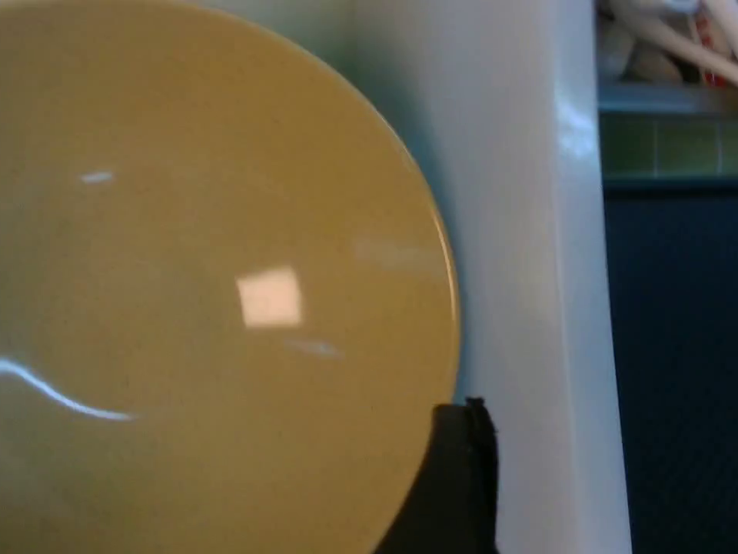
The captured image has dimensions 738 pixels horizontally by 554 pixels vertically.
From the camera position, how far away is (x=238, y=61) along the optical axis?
0.249m

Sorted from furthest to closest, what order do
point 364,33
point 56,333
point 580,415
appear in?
1. point 364,33
2. point 56,333
3. point 580,415

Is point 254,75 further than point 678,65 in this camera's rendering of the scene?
No

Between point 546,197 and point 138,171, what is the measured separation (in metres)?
0.157

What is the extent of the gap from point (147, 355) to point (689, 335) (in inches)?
12.35

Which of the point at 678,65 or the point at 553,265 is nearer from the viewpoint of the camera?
the point at 553,265

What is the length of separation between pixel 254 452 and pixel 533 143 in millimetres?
160

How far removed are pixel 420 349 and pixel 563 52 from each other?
11.7cm

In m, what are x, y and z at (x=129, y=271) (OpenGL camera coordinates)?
(-0.097, 0.002, -0.287)

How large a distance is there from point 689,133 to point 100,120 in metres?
0.342

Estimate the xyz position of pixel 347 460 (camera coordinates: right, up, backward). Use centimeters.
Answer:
(-0.8, -7.0, -26.6)

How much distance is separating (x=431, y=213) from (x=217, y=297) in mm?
100

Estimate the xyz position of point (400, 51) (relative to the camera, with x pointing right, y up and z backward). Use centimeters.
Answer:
(1.4, 10.1, -31.4)

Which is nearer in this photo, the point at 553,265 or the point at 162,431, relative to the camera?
the point at 553,265

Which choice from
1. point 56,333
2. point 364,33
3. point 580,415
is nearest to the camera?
point 580,415

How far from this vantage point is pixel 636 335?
1.326 ft

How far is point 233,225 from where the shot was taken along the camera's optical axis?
29.1 centimetres

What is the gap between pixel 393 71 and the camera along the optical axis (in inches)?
12.60

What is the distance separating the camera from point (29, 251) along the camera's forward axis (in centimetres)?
27.2

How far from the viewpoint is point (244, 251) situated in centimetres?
29.4

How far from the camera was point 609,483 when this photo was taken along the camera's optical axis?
0.748ft

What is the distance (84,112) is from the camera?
0.833 feet

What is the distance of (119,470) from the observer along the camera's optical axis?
27.5 cm
